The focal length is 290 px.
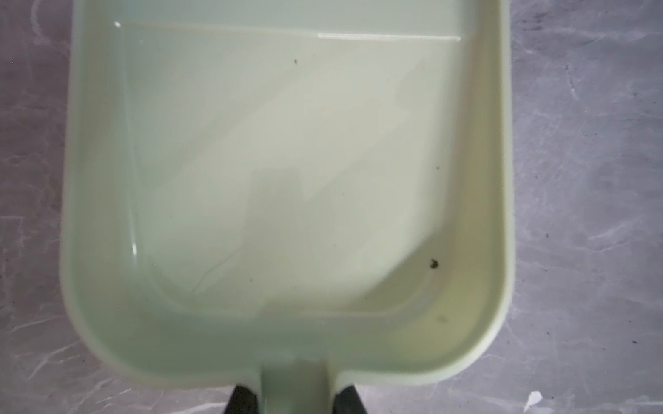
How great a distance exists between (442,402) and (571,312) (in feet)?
0.29

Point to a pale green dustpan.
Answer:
[284,156]

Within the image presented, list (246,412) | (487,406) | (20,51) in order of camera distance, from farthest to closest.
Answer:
(487,406) → (20,51) → (246,412)

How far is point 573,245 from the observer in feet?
0.60

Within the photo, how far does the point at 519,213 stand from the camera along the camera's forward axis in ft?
0.57

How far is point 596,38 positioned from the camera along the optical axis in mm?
181

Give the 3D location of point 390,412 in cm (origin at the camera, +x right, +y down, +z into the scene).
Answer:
(3.1, 10.7, 16.4)

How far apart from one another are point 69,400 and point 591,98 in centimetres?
32.1

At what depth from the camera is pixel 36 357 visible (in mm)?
127

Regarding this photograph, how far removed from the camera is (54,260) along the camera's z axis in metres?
0.13

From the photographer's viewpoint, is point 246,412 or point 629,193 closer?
point 246,412

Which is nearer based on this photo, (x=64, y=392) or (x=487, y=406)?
(x=64, y=392)

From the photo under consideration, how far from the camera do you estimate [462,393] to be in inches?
6.79

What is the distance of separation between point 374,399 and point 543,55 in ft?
0.66

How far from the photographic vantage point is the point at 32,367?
12.7 centimetres

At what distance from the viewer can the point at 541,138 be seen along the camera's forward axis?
0.578ft

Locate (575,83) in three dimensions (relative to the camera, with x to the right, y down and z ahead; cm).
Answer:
(13.4, -6.5, 17.9)

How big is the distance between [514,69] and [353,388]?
175mm
